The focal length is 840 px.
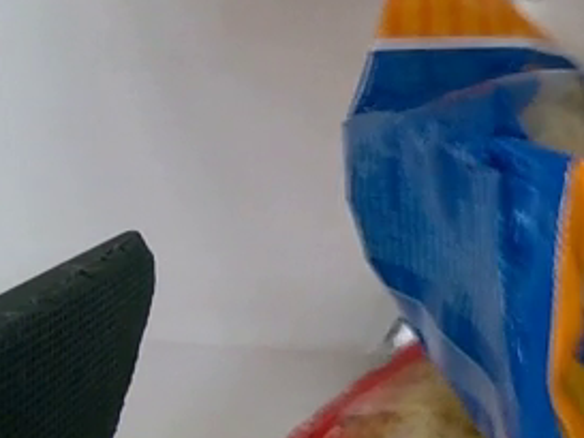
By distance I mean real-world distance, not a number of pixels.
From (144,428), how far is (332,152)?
10.70 inches

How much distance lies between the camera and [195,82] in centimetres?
53.2

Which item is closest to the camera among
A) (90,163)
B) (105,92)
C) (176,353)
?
(105,92)

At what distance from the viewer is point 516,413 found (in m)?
0.25

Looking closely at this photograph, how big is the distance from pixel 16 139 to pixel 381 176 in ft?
1.04

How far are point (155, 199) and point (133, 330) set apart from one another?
0.47 meters

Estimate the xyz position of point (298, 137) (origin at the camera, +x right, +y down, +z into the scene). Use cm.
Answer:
(0.5, -5.6, 57.9)

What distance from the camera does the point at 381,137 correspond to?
0.31m

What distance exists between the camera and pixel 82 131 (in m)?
0.56

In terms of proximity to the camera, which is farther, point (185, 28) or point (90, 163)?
point (90, 163)

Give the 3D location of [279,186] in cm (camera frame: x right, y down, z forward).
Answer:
(-0.8, -2.4, 61.4)

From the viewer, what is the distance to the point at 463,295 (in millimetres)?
275

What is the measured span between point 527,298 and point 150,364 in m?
0.54

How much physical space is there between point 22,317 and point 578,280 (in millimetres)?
146

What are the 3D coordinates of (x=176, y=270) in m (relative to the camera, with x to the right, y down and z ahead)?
(-0.086, 0.038, 0.673)

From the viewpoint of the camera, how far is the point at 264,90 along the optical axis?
0.54 meters

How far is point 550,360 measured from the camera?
224mm

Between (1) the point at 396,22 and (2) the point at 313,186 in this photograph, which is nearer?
(1) the point at 396,22

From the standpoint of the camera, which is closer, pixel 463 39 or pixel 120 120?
pixel 463 39

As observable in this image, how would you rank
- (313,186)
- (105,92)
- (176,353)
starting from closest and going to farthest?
(105,92) < (313,186) < (176,353)

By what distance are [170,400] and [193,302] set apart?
0.08m

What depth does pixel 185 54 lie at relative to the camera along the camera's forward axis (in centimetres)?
51.6

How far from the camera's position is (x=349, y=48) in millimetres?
524
